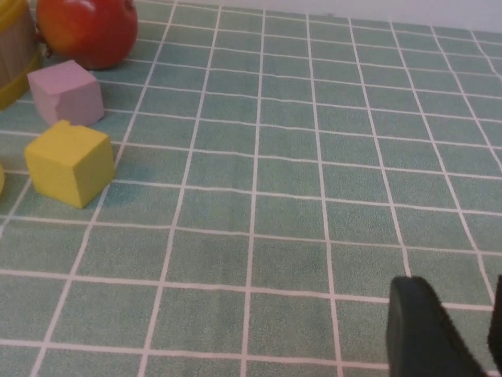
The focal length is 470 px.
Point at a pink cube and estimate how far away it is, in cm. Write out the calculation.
Position in the image: (64, 84)
Edge pixels: (35, 105), (99, 87)
Apparent span = sqrt((99 - 35)**2 + (105 - 87)**2) = 66 px
Actual span ~ 4.9 cm
Depth = focal length * actual span / apparent span = 470 * 4.9 / 66 = 34.9 cm
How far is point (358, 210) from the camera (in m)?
0.319
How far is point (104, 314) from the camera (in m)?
0.246
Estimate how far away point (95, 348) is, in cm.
23.2
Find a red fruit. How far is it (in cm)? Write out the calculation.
Position in the image: (87, 28)
Edge pixels: (40, 34), (136, 34)
Apparent span = 136 - 40 = 96 px
Actual span ~ 7.4 cm
Depth = focal length * actual span / apparent span = 470 * 7.4 / 96 = 36.2 cm
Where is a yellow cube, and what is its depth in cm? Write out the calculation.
Position in the image: (70, 153)
Edge pixels: (57, 199), (82, 126)
Apparent span = sqrt((82 - 57)**2 + (199 - 126)**2) = 77 px
Actual span ~ 4.8 cm
Depth = focal length * actual span / apparent span = 470 * 4.8 / 77 = 29.3 cm
